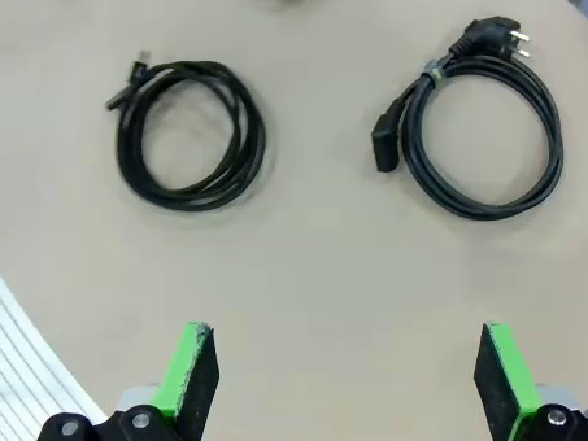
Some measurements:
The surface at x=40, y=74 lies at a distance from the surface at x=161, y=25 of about 0.153m.
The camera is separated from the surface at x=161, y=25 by 0.426m.
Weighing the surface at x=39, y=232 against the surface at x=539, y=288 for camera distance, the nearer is the surface at x=539, y=288.
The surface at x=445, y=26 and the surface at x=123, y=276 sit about 0.371m from each other.
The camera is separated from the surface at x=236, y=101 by 0.390m.
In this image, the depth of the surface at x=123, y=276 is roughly 0.412m.
